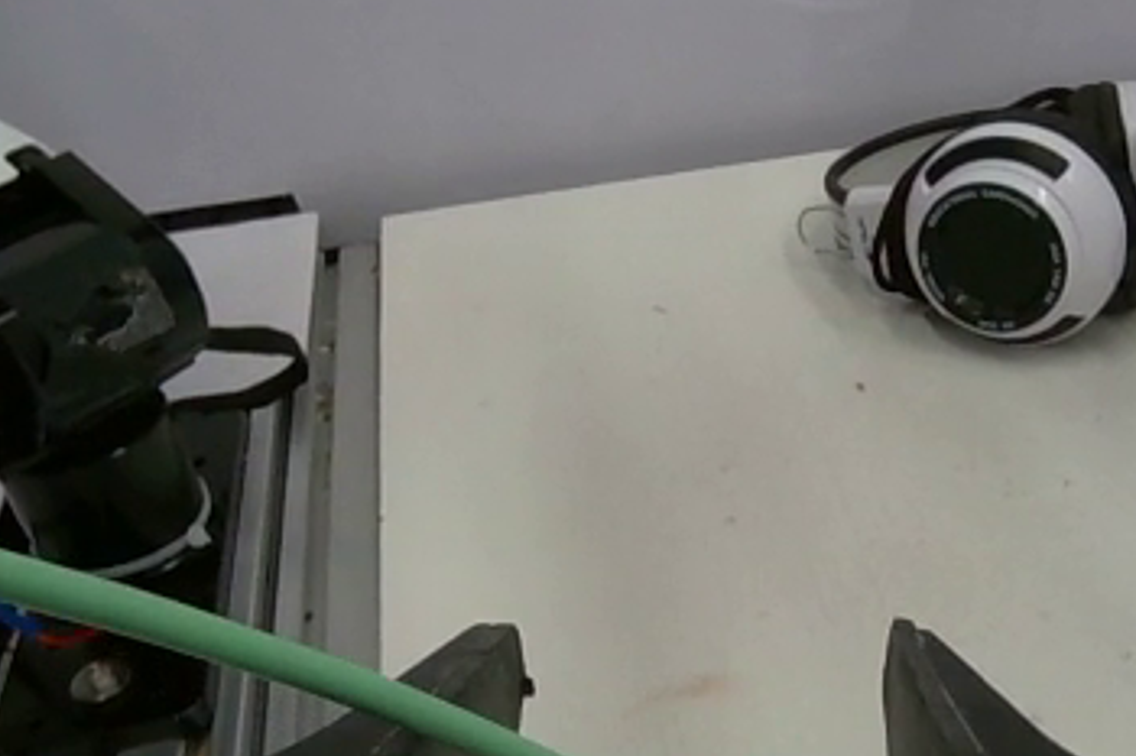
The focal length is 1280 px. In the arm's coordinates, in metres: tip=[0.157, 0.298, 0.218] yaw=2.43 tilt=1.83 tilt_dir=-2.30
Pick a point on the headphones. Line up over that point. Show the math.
Headphones: at (1049, 209)
Spot straight below the gripper: below the picture
Error right in the picture ~ 0.123 m
Error up in the picture ~ 0.377 m
Picture right, in the arm's axes = (cos(yaw), sin(yaw)) = (cos(2.43), sin(2.43)) = (-0.757, 0.653)
Picture up, in the arm's axes = (-sin(yaw), cos(yaw)) = (-0.653, -0.757)
Move = error right * picture right + error up * picture up = 0.123 * (-0.757, 0.653) + 0.377 * (-0.653, -0.757) = (-0.339, -0.205) m
Goal = tip + move = (0.157, 0.298) + (-0.339, -0.205) = (-0.182, 0.093) m
Length of the move = sqrt((-0.339)**2 + (-0.205)**2) = 0.396 m
Lined up before moving (within 0.02 m)? 0.396 >= 0.02, so no
